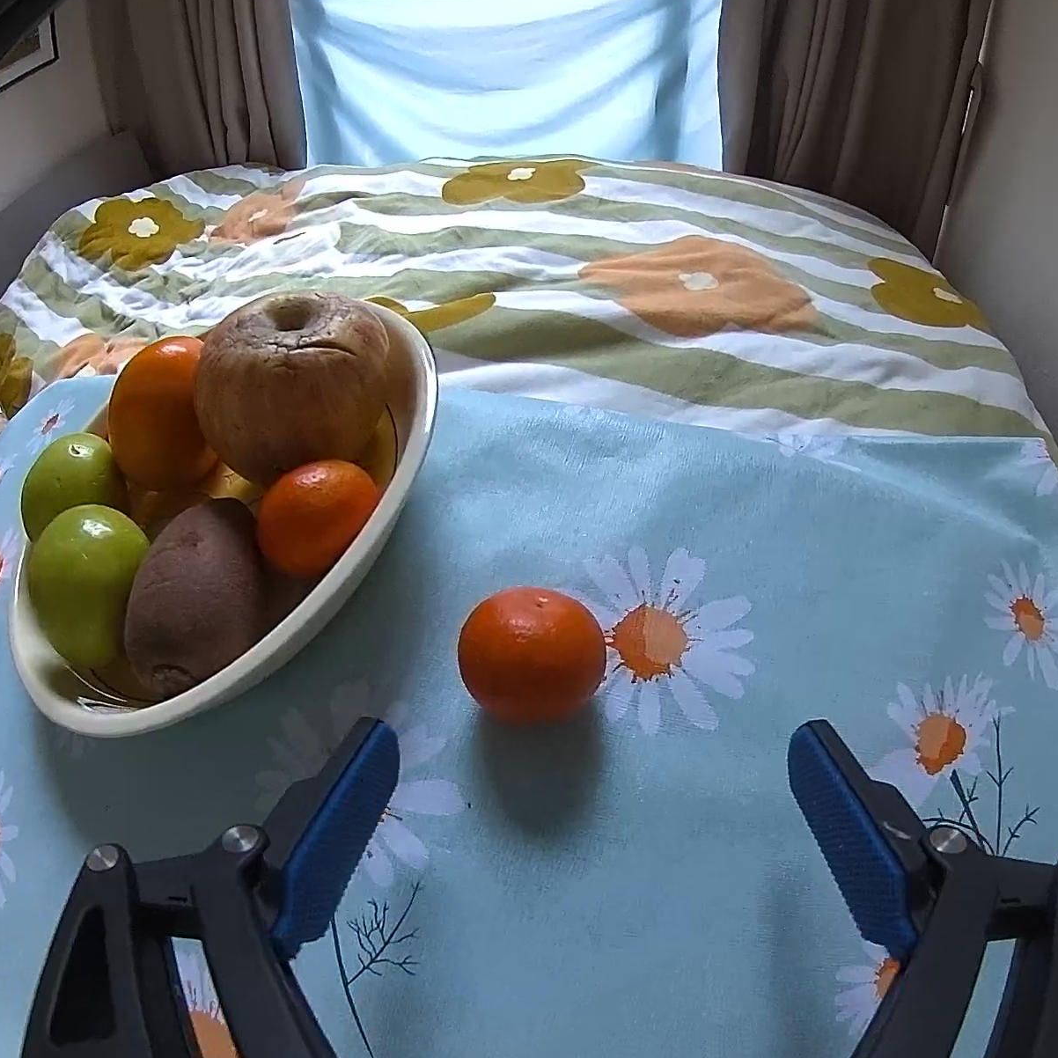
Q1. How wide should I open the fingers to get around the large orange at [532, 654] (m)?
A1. Just about 0.036 m.

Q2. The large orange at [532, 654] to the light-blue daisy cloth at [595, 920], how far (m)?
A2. The distance is about 0.069 m.

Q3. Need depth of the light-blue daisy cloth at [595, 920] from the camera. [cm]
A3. Approximately 11.6 cm.

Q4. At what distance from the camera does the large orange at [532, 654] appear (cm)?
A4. Roughly 12.2 cm.

